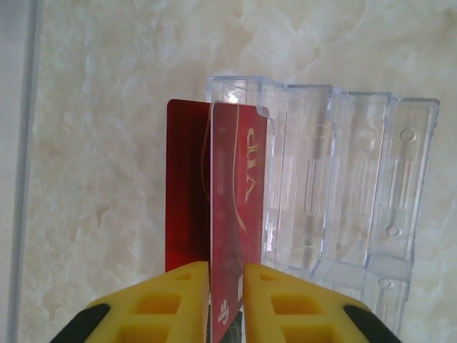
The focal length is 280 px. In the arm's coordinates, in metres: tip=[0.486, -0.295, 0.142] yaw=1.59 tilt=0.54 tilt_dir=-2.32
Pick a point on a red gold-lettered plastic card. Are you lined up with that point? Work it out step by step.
Red gold-lettered plastic card: pixel (239, 186)
Where the gripper would land: (241, 259)
Error right in the image ≈ -0.005 m
Error up in the image ≈ 0.028 m
Image right, in the arm's axes = (cos(yaw), sin(yaw)) = (cos(1.59), sin(1.59)) = (-0.019, 1.000)
Image up, in the arm's axes = (-sin(yaw), cos(yaw)) = (-1.000, -0.019)
Move = error right × image right + error up × image up = -0.005 × (-0.019, 1.000) + 0.028 × (-1.000, -0.019) = (-0.028, -0.006) m
Goal = tip + move = (0.486, -0.295) + (-0.028, -0.006) = (0.458, -0.301) m
Length of the move = √((-0.028)² + (-0.006)²) = 0.029 m
Lined up (within 0.02 m)? 0.029 ≥ 0.02, so no
